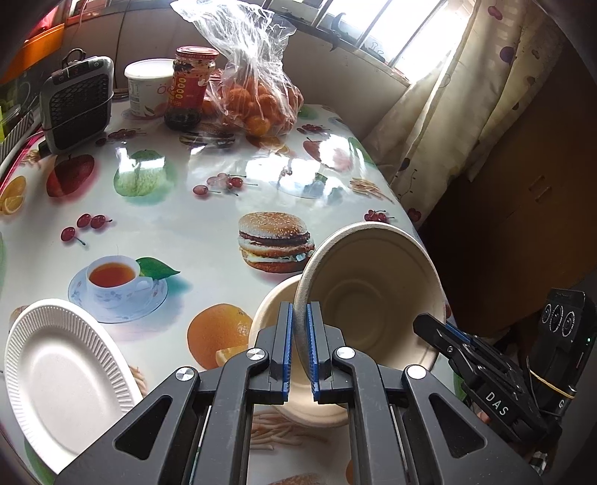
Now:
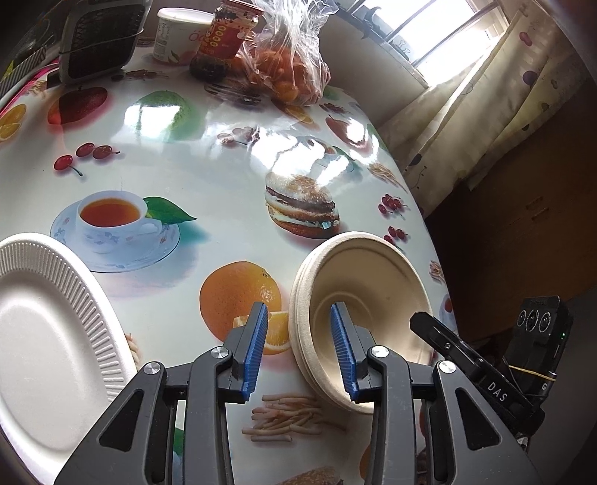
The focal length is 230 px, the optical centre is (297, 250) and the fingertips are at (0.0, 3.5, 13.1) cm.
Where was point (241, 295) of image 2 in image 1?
[221, 333]
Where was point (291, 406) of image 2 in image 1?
[271, 420]
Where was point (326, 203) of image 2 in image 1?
[300, 235]
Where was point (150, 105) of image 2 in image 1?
[131, 170]
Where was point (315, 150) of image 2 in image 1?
[295, 179]
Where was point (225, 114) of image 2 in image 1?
[200, 164]
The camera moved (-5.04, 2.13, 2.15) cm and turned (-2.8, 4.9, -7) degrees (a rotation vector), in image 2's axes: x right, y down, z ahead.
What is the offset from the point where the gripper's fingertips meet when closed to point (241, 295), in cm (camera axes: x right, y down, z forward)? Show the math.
Same point in image 1: (221, 333)
Lens distortion: too large to triangulate
Estimated depth ≈ 16.3 cm
Right of the camera = (x − centre x) × depth / focal length = (241 − 297) × 16.3 / 230 = -4.0 cm
Down from the camera = (y − centre y) × depth / focal length = (295 − 250) × 16.3 / 230 = 3.2 cm
From the fingertips = (right, down, depth) − fingertips = (-4.0, 3.2, 16.3) − (0.0, 3.5, 13.1) = (-4.0, -0.3, 3.2) cm
If I closed now, would that point be between the fingertips? no
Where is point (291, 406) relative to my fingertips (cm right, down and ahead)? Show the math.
Same point in image 1: (271, 420)
Lens distortion: too large to triangulate
Estimated depth ≈ 14.3 cm
Right of the camera ≈ -0.4 cm
Down from the camera ≈ 11.6 cm
From the fingertips = (right, down, depth) − fingertips = (-0.4, 11.6, 14.3) − (0.0, 3.5, 13.1) = (-0.4, 8.1, 1.2) cm
If I closed now, would that point be between the fingertips? no
